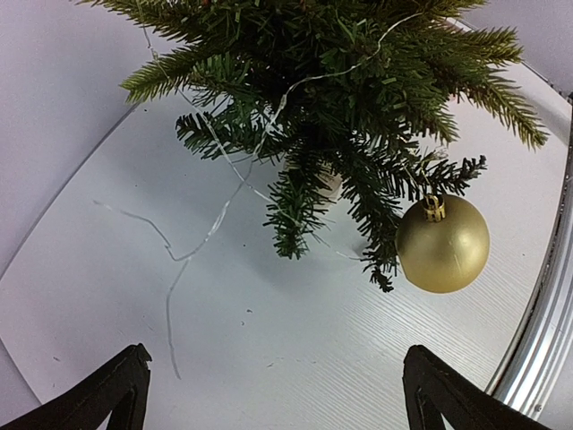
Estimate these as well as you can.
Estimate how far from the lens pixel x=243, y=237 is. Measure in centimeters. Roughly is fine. around 39 centimeters
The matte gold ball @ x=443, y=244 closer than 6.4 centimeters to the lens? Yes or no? no
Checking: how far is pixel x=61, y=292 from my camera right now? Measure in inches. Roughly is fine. around 15 inches
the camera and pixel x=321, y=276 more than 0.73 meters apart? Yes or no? no
